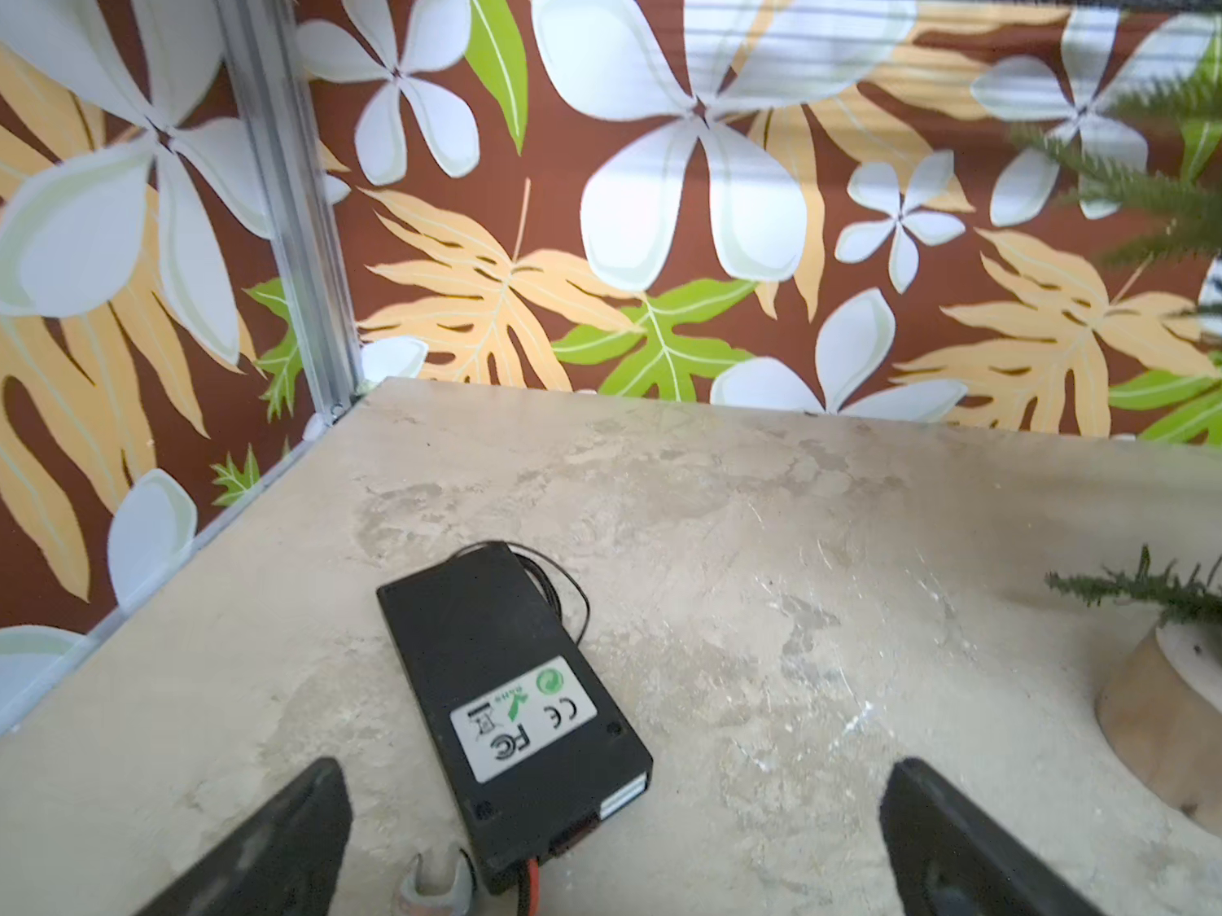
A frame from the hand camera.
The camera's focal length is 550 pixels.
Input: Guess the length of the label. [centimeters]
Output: Around 4.9 centimetres
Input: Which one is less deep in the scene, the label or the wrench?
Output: The wrench
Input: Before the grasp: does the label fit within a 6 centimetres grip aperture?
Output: Yep
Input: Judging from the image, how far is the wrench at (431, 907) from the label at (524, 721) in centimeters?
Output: Around 6.0 centimetres
